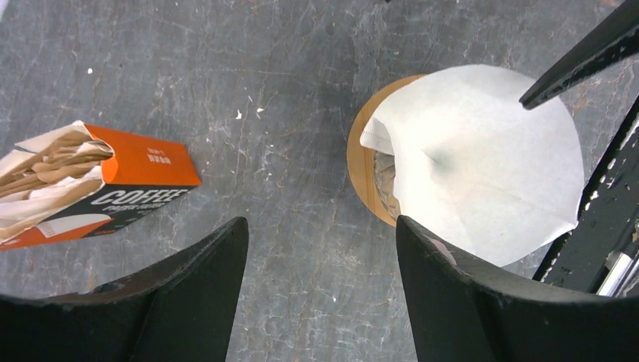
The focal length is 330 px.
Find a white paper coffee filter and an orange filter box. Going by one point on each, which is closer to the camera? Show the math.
White paper coffee filter: at (475, 203), depth ≈ 19.3 cm
Orange filter box: at (90, 175), depth ≈ 24.6 cm
Compare the depths: 19.3 < 24.6
Answer: white paper coffee filter
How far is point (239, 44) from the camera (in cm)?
36.7
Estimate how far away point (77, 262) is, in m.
0.397
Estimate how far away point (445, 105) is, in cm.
15.9
